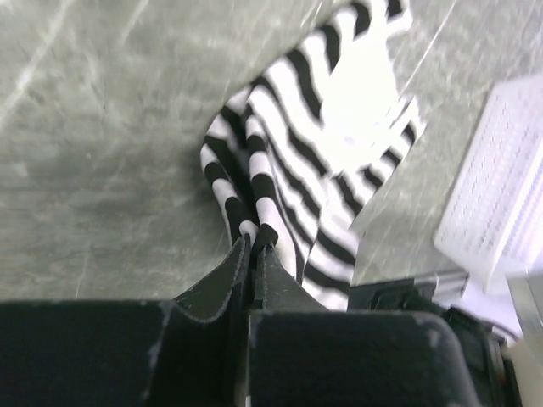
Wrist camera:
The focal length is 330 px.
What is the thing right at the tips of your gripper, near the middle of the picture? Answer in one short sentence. It is a black-and-white striped cloth.
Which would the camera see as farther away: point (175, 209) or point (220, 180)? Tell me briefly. Point (175, 209) is the farther one.
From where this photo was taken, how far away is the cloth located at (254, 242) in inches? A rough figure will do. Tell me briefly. It's 6 in away.
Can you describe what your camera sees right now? My dark gripper is at the bottom of the view, with its tips at a bunched black-and-white striped cloth on a grey, scuffed surface. On the right there is a white object with a grid of small holes or dimples, and some dark equipment sits below it near the corner.
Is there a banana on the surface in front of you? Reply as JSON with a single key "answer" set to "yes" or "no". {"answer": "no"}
